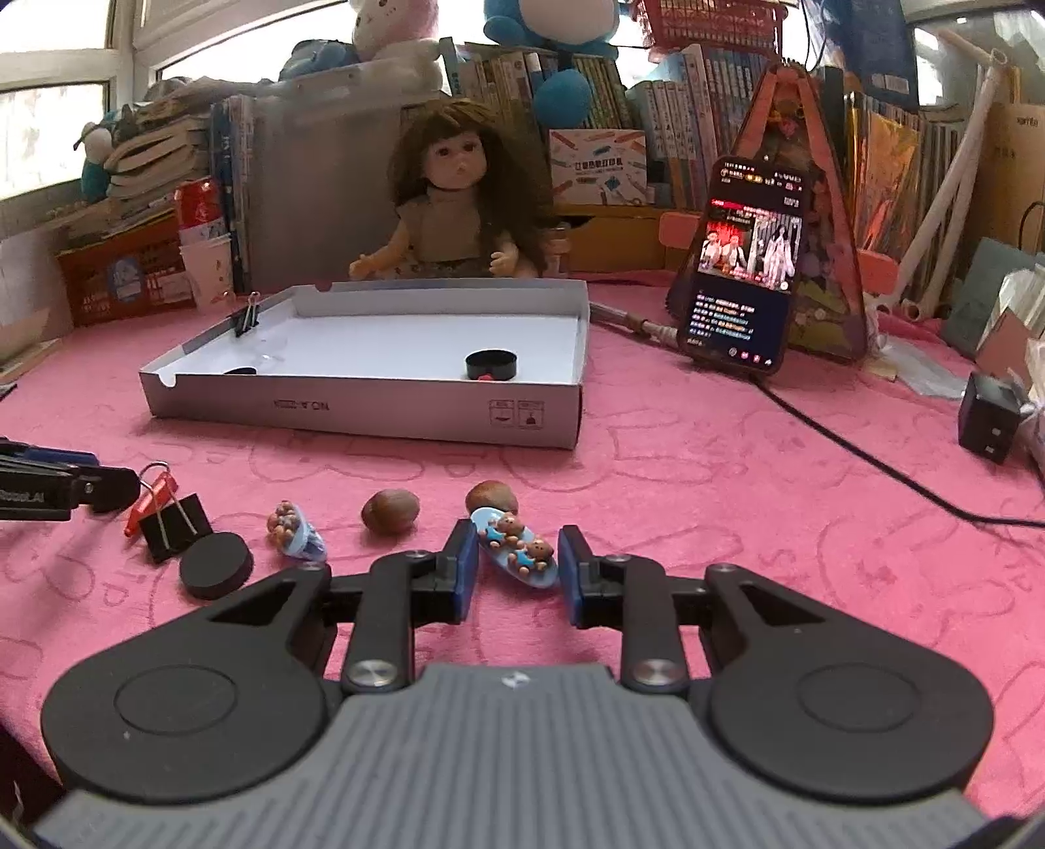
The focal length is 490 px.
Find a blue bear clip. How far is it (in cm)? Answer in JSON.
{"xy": [513, 546], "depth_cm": 15.0}
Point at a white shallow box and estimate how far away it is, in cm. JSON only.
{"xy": [353, 358], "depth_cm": 36.0}
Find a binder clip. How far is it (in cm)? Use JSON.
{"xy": [176, 526], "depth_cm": 17.3}
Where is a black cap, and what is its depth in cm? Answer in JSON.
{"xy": [219, 561], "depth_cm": 16.4}
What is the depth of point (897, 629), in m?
0.126
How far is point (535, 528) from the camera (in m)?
0.195
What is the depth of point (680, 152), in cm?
51.5
